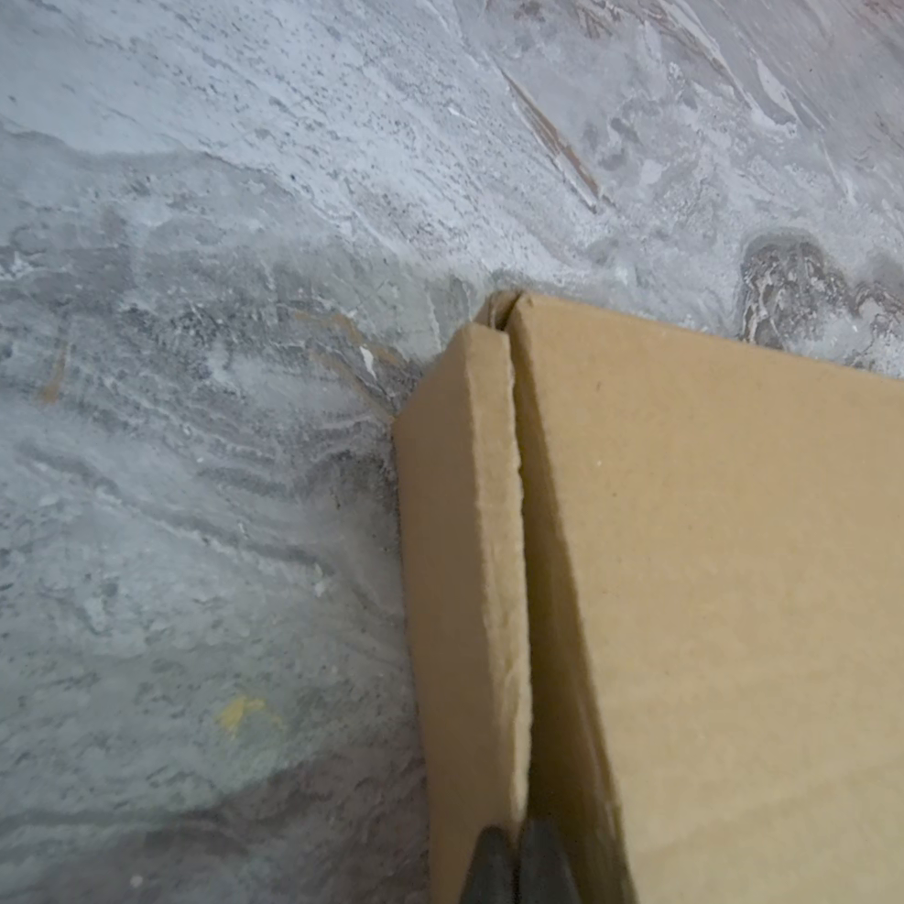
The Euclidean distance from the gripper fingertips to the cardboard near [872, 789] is 8.0 cm.
